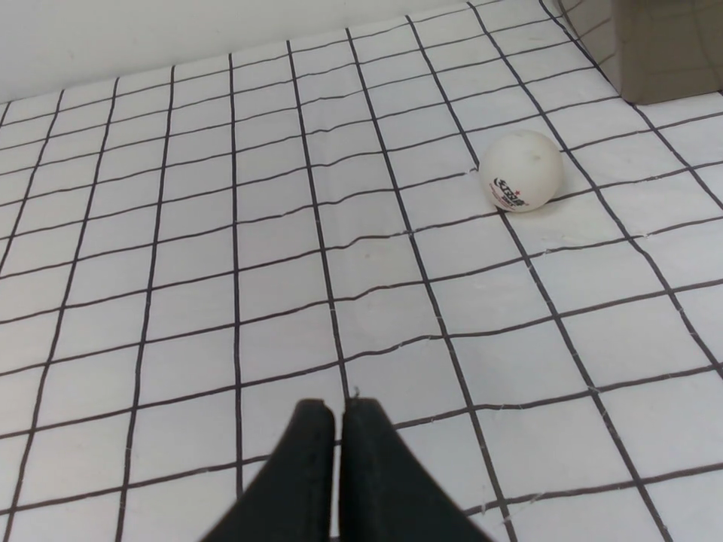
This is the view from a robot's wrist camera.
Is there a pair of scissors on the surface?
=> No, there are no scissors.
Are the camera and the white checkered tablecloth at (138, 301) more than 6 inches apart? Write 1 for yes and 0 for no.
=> 1
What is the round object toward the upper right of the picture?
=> A table tennis ball
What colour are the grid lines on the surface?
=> The grid lines are black.
